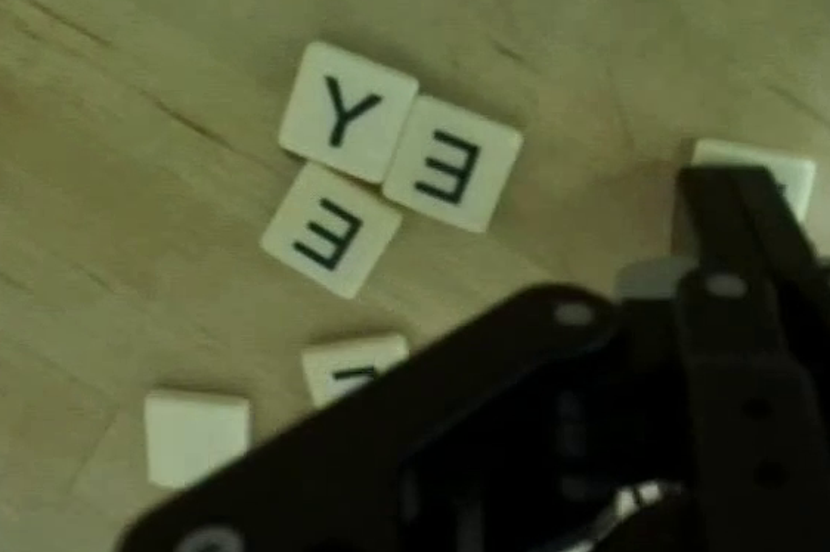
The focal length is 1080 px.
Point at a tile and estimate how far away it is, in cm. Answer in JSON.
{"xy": [334, 226], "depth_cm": 18.1}
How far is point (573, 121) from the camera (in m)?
0.175
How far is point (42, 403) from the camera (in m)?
0.202
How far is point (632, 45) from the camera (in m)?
0.170
